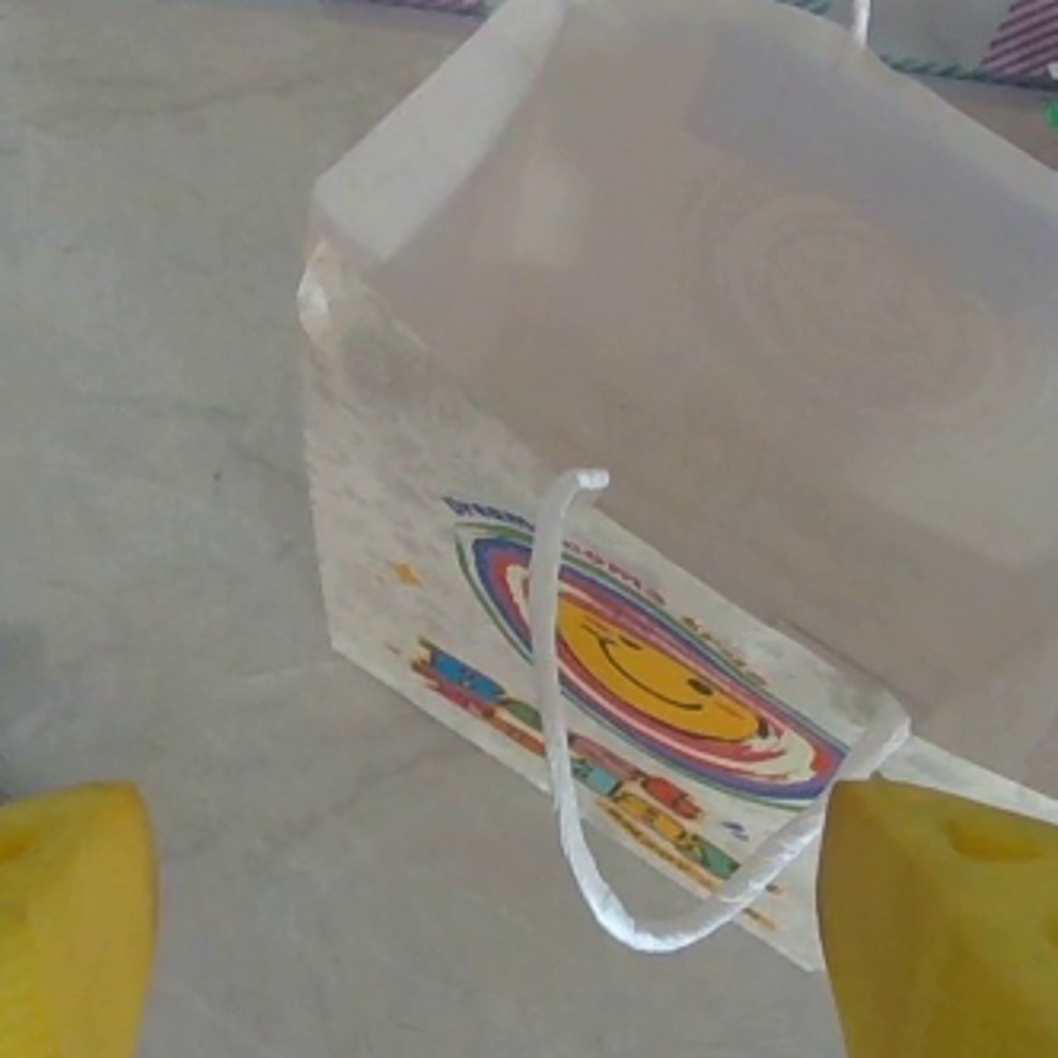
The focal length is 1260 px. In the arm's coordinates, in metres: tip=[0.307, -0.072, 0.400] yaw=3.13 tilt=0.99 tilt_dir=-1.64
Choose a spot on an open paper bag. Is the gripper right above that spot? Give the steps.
Open paper bag: at (846, 406)
Where the gripper would land: (391, 1055)
Offset right in the image ≈ 0.132 m
Offset up in the image ≈ 0.170 m
Image right, in the arm's axes = (cos(yaw), sin(yaw)) = (cos(3.13), sin(3.13)) = (-1.000, 0.012)
Image up, in the arm's axes = (-sin(yaw), cos(yaw)) = (-0.012, -1.000)
Move = offset right · image right + offset up · image up = 0.132 · (-1.000, 0.012) + 0.170 · (-0.012, -1.000) = (-0.134, -0.168) m
New position = tip + move = (0.307, -0.072) + (-0.134, -0.168) = (0.173, -0.240) m
Distance to move = √((-0.134)² + (-0.168)²) = 0.215 m
Lined up (within 0.02 m)? 0.215 ≥ 0.02, so no
